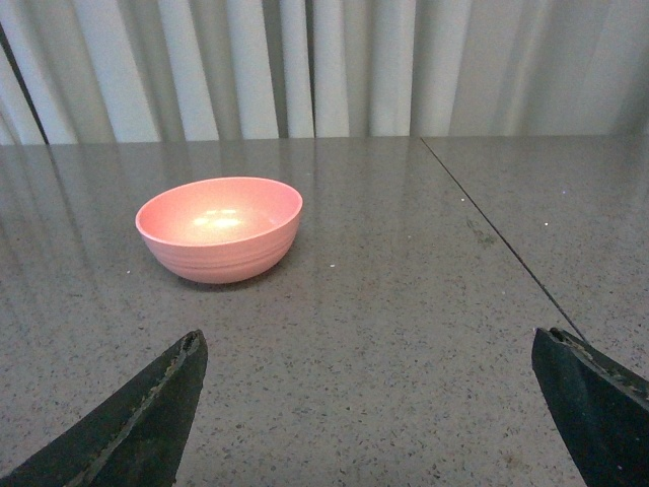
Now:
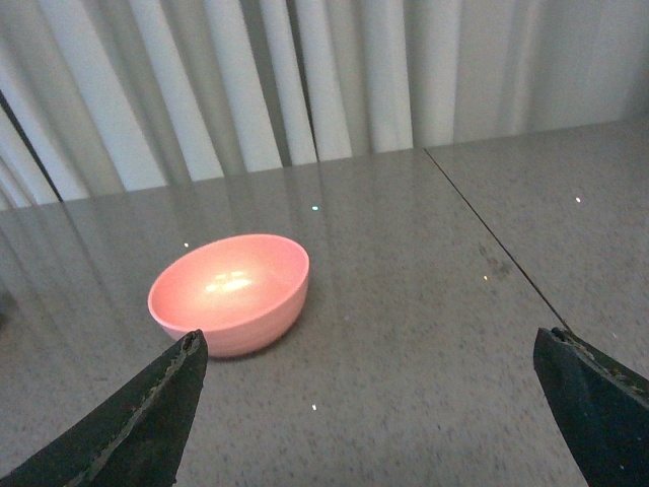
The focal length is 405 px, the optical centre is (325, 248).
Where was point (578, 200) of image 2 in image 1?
[563, 192]
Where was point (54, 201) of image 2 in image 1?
[39, 143]
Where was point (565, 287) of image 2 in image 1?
[546, 259]
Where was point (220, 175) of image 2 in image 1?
[216, 138]
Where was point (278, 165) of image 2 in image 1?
[275, 136]
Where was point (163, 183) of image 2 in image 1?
[156, 139]
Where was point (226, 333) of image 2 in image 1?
[211, 251]
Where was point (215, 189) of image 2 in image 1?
[209, 149]
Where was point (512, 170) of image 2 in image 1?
[503, 163]
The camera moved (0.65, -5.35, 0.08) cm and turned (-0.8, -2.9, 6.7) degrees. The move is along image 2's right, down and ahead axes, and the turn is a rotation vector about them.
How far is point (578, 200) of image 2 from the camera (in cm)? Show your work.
Same point in image 1: (563, 192)
Lens distortion: small
Corrected for the turn = (563, 192) rotated by (0.8, 2.9, -6.7) degrees = (583, 155)
Parallax in y = 155 − 200 = -45 px
Pixels from centre = 155 − 248 = -93 px
Depth = (focal length × move down − pixels from centre × move ahead) ÷ parallax = (405 × (-5.35) − (-93) × 0.08) ÷ (-45) = (-2166.75 − (-7.44)) ÷ (-45) = -2159.31 ÷ (-45) = 48.0 cm
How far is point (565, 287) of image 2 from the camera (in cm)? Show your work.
Same point in image 1: (546, 259)
Lens distortion: small
Corrected for the turn = (546, 259) rotated by (0.8, 2.9, -6.7) degrees = (573, 226)
Parallax in y = 226 − 287 = -61 px
Pixels from centre = 226 − 248 = -22 px
Depth = (focal length × move down − pixels from centre × move ahead) ÷ parallax = (405 × (-5.35) − (-22) × 0.08) ÷ (-61) = (-2166.75 − (-1.76)) ÷ (-61) = -2164.99 ÷ (-61) = 35.5 cm
